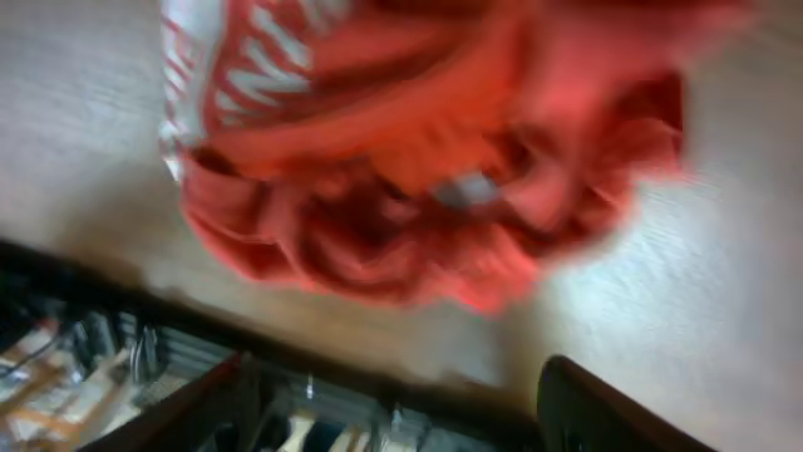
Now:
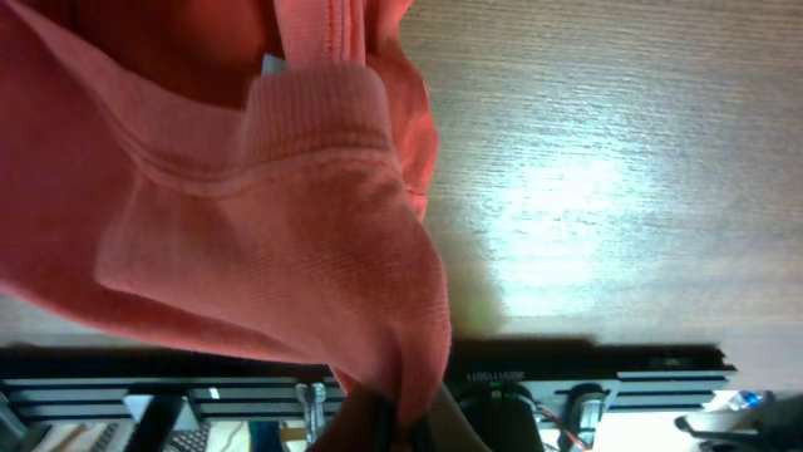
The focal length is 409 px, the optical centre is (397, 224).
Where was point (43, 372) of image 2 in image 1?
[188, 325]
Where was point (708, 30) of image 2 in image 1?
out of view
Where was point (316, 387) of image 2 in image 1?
[395, 413]
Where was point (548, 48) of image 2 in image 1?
[706, 228]
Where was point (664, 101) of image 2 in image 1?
[797, 294]
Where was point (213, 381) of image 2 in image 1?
[314, 378]
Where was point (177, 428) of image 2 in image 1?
[272, 404]
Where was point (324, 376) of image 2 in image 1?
[403, 404]
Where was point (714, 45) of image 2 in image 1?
out of view
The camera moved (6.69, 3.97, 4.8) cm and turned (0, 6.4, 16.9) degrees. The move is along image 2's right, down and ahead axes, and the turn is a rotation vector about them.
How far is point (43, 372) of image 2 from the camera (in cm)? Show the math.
Match in image 1: (188, 325)
Lens distortion: small
With the camera's turn undone = (188, 325) rotated by (0, -6.4, -16.9) degrees = (169, 398)
Disparity in x = 169 - 43 = 126 px
Pixels from centre = 169 - 397 = -228 px
Depth = (focal length * move right - pixels from centre * move ahead) / disparity = (409 * 6.69 - (-228) * 4.8) / 126 = (2736.21 - (-1094.4)) / 126 = 3830.61 / 126 = 30.4 cm
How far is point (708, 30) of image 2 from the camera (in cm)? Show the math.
Match in image 1: out of view, so can't triangulate
Estimated depth ~ 19.2 cm
